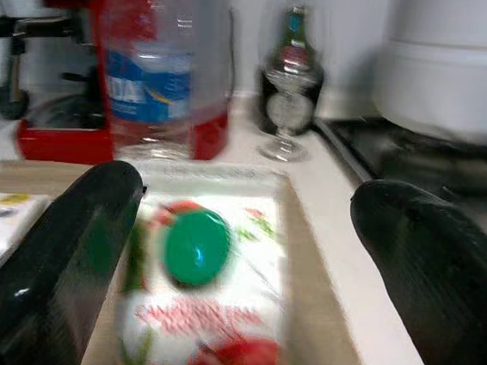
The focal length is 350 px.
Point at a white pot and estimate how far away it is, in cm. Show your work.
Location: (434, 91)
Opposite edges: (432, 135), (441, 47)
Size in the image = sqrt((441 - 432)^2 + (135 - 47)^2) = 88 px
True size: about 9.2 cm
Distance from the camera = focal length * true size / size in the image = 350 * 9.2 / 88 = 36.6 cm
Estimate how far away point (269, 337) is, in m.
0.141
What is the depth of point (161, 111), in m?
0.239
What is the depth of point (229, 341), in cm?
13.9
